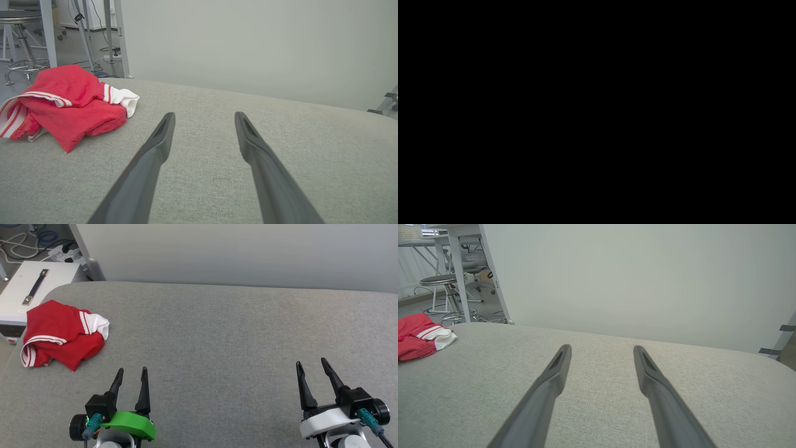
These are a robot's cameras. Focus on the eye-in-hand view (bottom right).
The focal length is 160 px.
Which is farther from the spot the photo was taken from, the spot at pixel (434, 380) or the spot at pixel (466, 231)?
spot at pixel (466, 231)
the spot at pixel (448, 333) vs the spot at pixel (583, 300), which is further away
spot at pixel (583, 300)
please estimate depth for the spot at pixel (573, 276)
Give it in mm.
623
distance the spot at pixel (573, 276) and the spot at pixel (578, 241)
Give it in mm.
126
I want to know how far the spot at pixel (578, 241) is from the camera. Give it in mm.
551
distance camera the spot at pixel (663, 264)
Give it in mm.
498
Could you work out the distance between the spot at pixel (663, 264) and the spot at pixel (448, 333)? Give it in mm.
661
